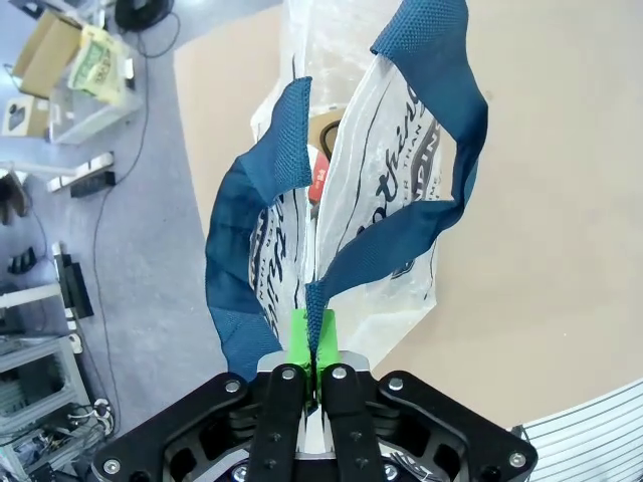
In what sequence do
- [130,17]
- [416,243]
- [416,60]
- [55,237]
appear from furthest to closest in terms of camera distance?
[55,237] > [130,17] > [416,243] > [416,60]

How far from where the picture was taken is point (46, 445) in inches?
48.49

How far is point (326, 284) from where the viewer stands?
13.3 centimetres

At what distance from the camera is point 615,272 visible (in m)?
0.339

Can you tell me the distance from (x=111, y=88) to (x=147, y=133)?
257 millimetres

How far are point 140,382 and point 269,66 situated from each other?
64.45 inches

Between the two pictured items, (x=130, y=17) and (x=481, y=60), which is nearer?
(x=481, y=60)

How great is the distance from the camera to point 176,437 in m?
0.081

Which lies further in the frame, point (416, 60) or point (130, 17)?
point (130, 17)

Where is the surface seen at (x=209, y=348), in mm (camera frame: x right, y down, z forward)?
(-457, 421, 1405)

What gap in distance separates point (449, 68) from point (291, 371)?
0.437 feet

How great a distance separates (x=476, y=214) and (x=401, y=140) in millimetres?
267

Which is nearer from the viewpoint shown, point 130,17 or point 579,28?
point 579,28

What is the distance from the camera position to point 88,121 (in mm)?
1337

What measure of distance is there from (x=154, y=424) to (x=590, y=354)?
479 mm

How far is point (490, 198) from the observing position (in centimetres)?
36.6

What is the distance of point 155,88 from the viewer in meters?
1.321

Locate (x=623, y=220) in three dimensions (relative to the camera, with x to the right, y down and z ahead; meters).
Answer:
(0.364, -0.031, 0.330)

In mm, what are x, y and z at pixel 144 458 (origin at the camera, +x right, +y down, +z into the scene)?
(-43, 52, 71)

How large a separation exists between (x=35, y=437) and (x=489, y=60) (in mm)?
2129

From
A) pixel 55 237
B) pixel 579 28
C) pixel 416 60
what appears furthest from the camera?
pixel 55 237

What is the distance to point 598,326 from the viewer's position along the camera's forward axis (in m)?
0.350

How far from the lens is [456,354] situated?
1.283ft
